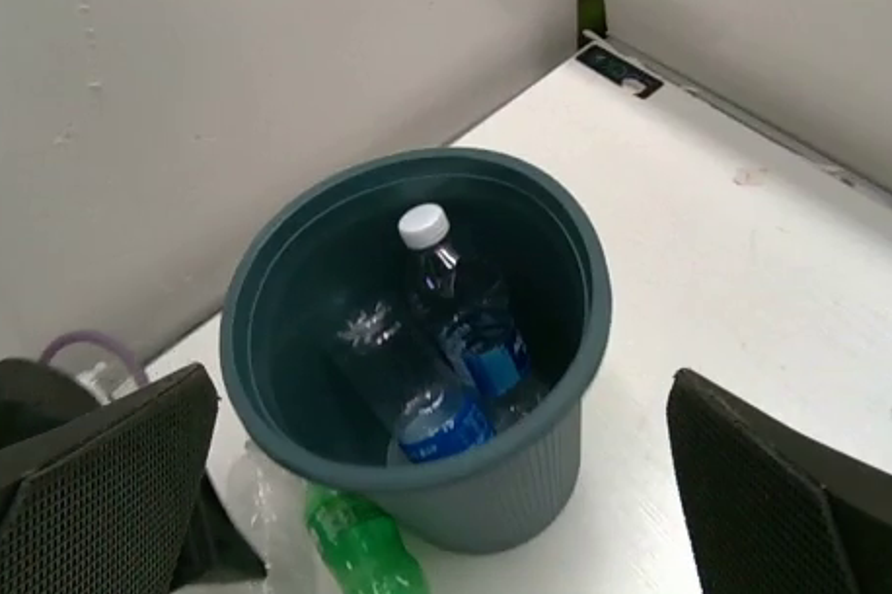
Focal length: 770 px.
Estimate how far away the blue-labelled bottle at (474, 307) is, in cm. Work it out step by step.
Real size: about 6.2 cm
Endpoints: (433, 336), (505, 286)
Size in the image = sqrt((505 - 433)^2 + (336 - 286)^2) = 88 px
Depth = focal length * real size / size in the image = 770 * 6.2 / 88 = 54.2 cm
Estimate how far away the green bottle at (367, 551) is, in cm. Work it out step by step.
Real size: about 5.7 cm
Endpoints: (329, 569), (400, 536)
Size in the image = sqrt((400 - 329)^2 + (569 - 536)^2) = 78 px
Depth = focal length * real size / size in the image = 770 * 5.7 / 78 = 56.3 cm
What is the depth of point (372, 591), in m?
0.55
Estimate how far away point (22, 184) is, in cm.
61.6
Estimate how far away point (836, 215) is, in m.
0.70
